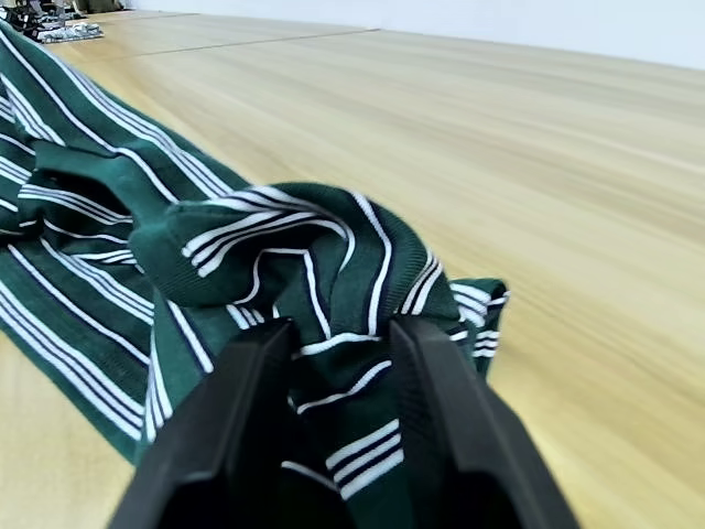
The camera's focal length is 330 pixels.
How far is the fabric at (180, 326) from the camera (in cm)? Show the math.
Actual size ≈ 9.5 cm
Edge pixels: (121, 452), (248, 185)
Size in pixels = sqrt((248 - 121)^2 + (452 - 185)^2) = 296 px
Depth = focal length * actual size / size in pixels = 330 * 9.5 / 296 = 10.6 cm
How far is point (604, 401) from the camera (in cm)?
11.9
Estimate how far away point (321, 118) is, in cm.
34.1
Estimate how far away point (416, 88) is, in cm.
40.4
